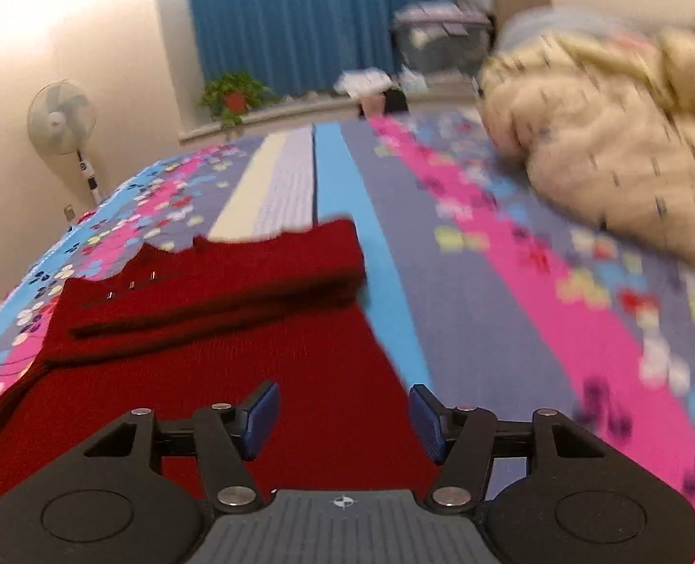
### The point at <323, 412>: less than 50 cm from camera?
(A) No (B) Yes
B

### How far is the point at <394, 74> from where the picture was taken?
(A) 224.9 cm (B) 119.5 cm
A

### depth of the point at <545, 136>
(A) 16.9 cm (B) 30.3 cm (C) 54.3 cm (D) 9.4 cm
C

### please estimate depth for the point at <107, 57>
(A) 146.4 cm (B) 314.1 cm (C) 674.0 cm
A

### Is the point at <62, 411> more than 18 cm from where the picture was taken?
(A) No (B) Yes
B

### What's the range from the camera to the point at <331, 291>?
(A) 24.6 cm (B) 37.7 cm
B

